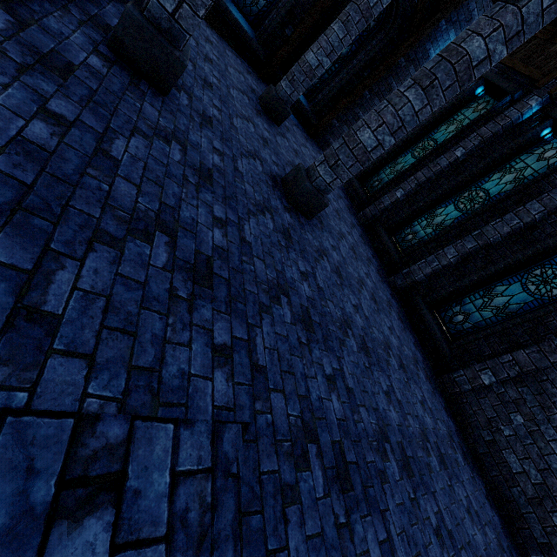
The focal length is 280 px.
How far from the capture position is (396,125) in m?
4.31

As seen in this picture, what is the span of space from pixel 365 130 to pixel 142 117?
3254 millimetres

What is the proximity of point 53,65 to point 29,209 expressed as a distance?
1626mm

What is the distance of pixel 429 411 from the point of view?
16.7ft

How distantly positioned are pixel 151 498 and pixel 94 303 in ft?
3.40

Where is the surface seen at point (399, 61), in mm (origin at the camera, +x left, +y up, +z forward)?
(-4509, 8065, 10344)

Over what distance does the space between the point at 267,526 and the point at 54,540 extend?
3.67 feet

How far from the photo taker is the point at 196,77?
189 inches

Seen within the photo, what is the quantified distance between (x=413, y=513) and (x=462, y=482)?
2.33 metres

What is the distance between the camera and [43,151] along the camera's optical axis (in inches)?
71.8

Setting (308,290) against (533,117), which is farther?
(533,117)

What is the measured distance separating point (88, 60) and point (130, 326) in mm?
2800

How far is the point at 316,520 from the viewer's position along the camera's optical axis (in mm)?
1960

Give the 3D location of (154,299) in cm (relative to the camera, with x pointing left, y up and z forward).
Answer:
(84, -14, 189)

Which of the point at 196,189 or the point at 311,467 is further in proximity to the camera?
the point at 196,189

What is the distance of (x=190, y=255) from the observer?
7.81 feet

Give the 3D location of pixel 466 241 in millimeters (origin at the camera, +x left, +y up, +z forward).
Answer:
(-4930, 972, 7320)

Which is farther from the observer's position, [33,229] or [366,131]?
[366,131]

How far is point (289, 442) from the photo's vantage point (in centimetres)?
214

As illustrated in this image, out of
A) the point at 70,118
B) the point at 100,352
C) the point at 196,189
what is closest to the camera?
the point at 100,352

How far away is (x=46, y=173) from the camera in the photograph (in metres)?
1.76

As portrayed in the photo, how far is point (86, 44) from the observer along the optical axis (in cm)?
282

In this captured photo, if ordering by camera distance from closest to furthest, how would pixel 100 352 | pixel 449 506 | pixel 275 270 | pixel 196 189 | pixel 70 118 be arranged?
pixel 100 352, pixel 70 118, pixel 196 189, pixel 275 270, pixel 449 506
